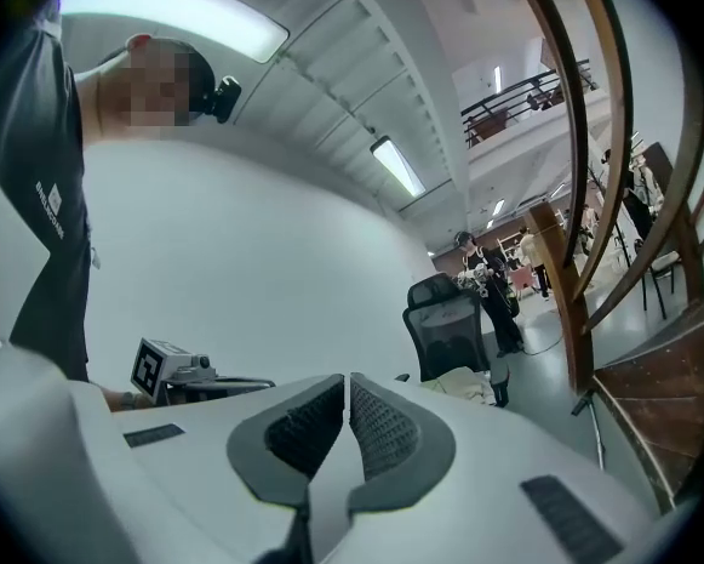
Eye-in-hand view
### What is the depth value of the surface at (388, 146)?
approx. 1.31 m

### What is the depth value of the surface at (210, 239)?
approx. 0.65 m

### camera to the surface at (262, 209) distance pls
approx. 0.93 m

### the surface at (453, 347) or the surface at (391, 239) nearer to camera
the surface at (453, 347)

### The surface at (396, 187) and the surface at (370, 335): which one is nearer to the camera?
the surface at (370, 335)

